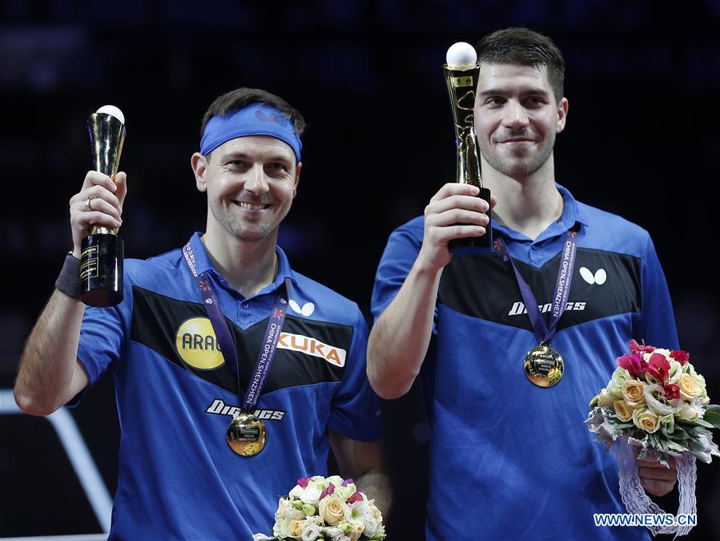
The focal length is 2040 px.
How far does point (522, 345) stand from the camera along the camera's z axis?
20.9 ft

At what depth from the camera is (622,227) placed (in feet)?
22.8

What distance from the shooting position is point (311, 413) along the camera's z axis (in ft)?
21.4

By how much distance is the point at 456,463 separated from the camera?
6293 millimetres

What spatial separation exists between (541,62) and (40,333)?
202 cm

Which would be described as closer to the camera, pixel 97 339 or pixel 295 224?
pixel 97 339

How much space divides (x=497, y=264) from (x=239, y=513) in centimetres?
121

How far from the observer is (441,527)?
6.30 metres

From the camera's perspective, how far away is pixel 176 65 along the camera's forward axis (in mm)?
13664

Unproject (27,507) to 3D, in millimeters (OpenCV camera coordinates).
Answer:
(-1354, 965, 8320)

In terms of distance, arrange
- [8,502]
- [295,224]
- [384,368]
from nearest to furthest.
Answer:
[384,368]
[8,502]
[295,224]

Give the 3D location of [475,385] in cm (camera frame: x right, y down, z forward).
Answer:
(36, 35, 633)

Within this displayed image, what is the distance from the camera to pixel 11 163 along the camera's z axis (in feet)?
43.3

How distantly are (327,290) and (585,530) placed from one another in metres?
1.50

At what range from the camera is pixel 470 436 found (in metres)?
6.29

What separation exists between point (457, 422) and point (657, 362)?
769 millimetres

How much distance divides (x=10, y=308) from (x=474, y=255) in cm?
551

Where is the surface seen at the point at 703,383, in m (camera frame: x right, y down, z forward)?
(1.00, 0.33, 5.94)

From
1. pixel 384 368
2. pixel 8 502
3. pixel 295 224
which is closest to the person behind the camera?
pixel 384 368

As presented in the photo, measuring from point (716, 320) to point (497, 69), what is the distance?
5.84 metres

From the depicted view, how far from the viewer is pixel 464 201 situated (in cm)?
539

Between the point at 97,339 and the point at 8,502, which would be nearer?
the point at 97,339

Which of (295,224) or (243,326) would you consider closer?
(243,326)
